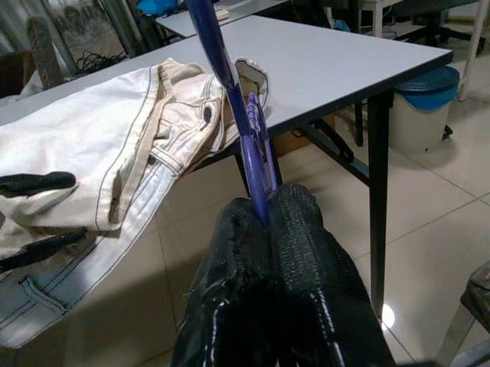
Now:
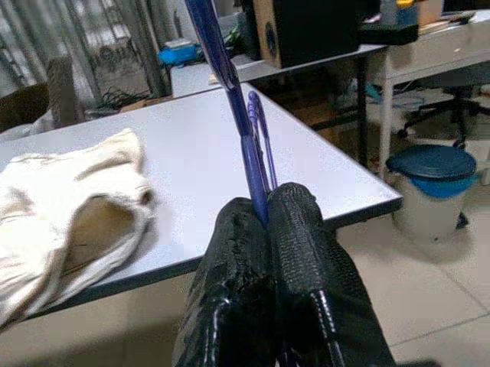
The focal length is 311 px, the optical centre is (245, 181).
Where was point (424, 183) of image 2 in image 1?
[415, 98]
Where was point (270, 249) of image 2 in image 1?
on the gripper
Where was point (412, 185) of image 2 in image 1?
[404, 101]
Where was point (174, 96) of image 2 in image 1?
[184, 36]
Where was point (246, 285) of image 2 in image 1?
on the gripper
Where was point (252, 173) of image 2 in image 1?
moved
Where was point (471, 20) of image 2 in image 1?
out of view
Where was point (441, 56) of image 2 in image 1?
out of view
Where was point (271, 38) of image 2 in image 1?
out of view
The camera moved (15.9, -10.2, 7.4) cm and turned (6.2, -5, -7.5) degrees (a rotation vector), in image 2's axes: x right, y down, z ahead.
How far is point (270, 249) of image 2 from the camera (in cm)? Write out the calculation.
Match in image 1: it moves with the camera, so can't triangulate
Depth by eye: about 7.2 cm
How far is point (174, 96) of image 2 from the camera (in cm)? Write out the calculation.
Match in image 1: (184, 36)
Lens distortion: small
Corrected for the turn = (184, 36) rotated by (-6.2, 5, 7.5) degrees = (230, 72)
Disparity in x = 230 - 174 = 56 px
Pixels from centre = 230 - 245 = -15 px
Depth = (focal length * move right - pixels from centre * move ahead) / disparity = (311 * 15.9 - (-15) * 7.4) / 56 = (4944.9 - (-111)) / 56 = 5055.9 / 56 = 90.3 cm
